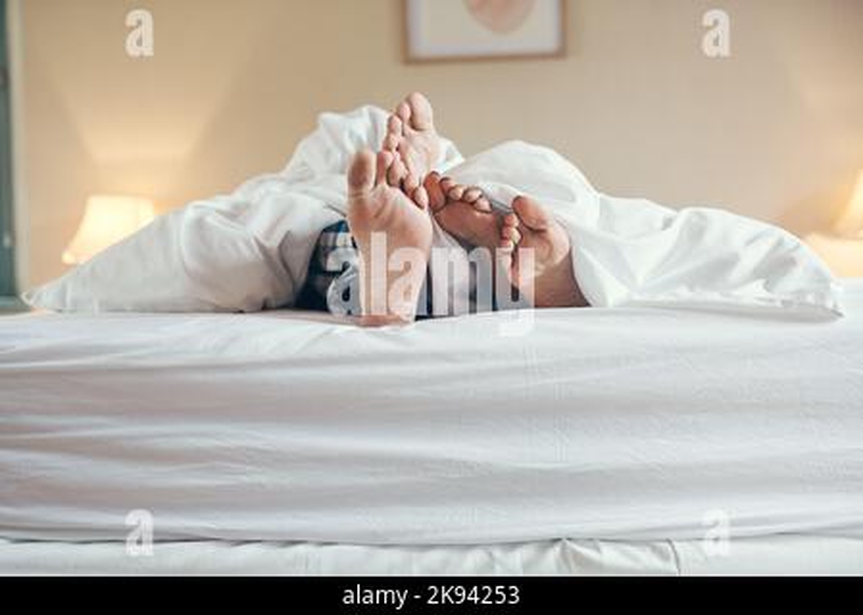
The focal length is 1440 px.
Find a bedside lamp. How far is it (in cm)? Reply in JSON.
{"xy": [108, 225], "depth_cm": 391.6}
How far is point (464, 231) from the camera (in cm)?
221.5
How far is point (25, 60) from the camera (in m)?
4.143
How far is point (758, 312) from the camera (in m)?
2.026
